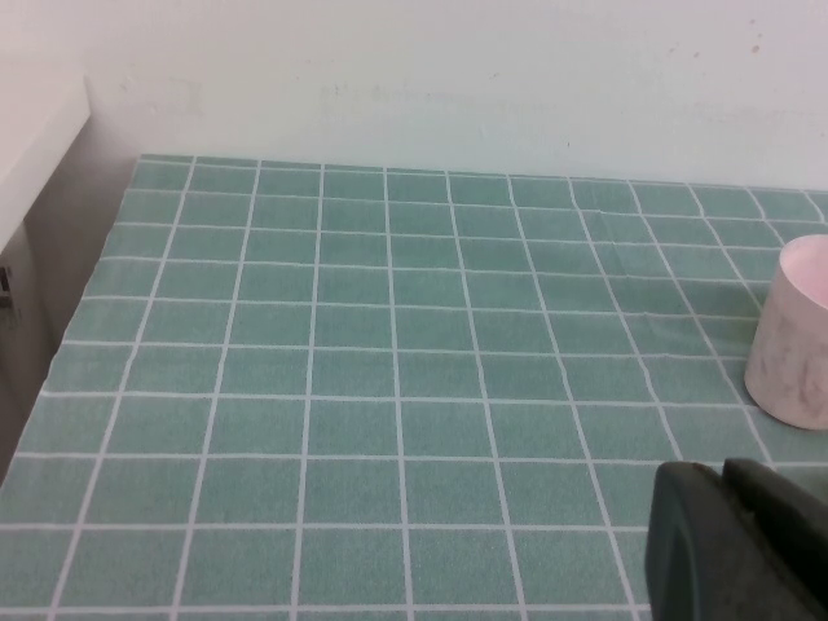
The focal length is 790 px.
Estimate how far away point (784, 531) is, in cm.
9.4
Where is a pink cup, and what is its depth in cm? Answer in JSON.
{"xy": [796, 339], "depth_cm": 42.7}
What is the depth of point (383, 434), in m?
0.417
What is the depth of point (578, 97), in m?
0.622
